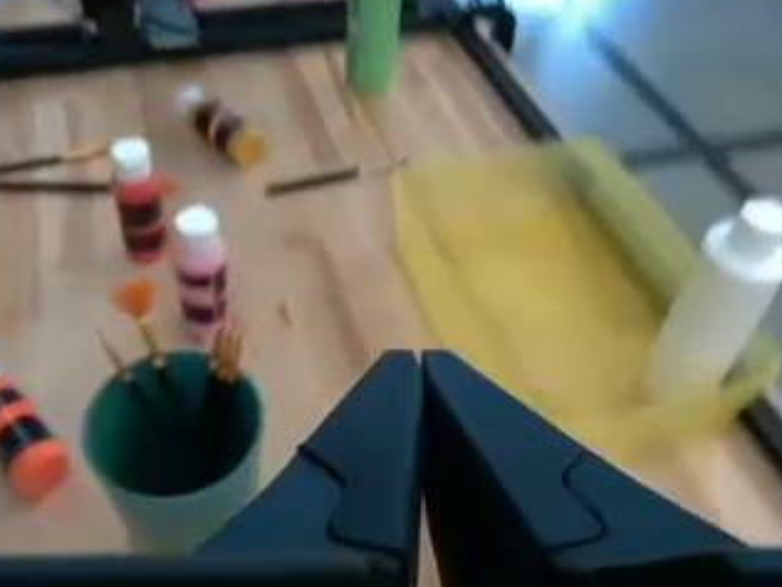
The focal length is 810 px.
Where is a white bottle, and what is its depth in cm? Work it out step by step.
Pixel: (728, 288)
Endpoints: (686, 285), (759, 321)
Size in pixels = √((759 - 686)² + (321 - 285)²) = 81 px
Physical size ≈ 4.7 cm
Depth = focal length × physical size / size in pixels = 810 × 4.7 / 81 = 47.0 cm
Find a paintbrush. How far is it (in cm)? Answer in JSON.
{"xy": [85, 152], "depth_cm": 71.8}
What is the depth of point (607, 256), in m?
0.66
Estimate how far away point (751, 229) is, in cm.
45.1
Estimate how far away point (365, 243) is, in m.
0.66
